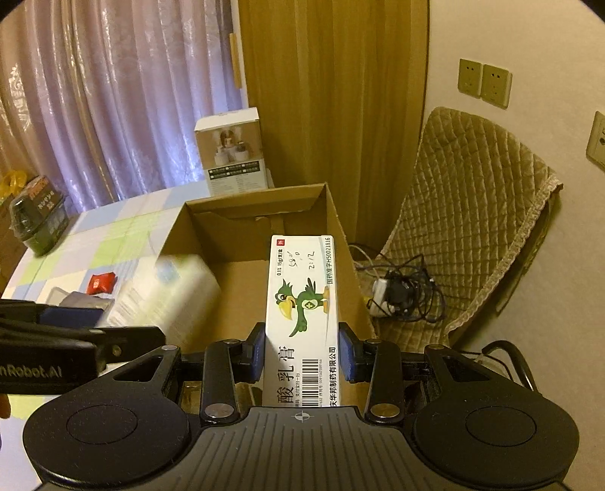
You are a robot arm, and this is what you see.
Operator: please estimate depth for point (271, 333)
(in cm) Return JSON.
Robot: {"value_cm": 13.3}
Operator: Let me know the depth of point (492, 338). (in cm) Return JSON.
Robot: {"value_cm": 61.6}
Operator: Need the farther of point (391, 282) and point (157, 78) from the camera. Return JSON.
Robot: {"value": "point (157, 78)"}
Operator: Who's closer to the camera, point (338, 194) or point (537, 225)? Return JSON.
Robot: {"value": "point (537, 225)"}
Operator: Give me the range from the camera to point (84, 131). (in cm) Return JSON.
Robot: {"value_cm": 109.5}
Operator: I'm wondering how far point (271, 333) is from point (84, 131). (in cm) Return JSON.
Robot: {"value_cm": 168.7}
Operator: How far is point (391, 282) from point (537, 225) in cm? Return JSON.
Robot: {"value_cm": 43.2}
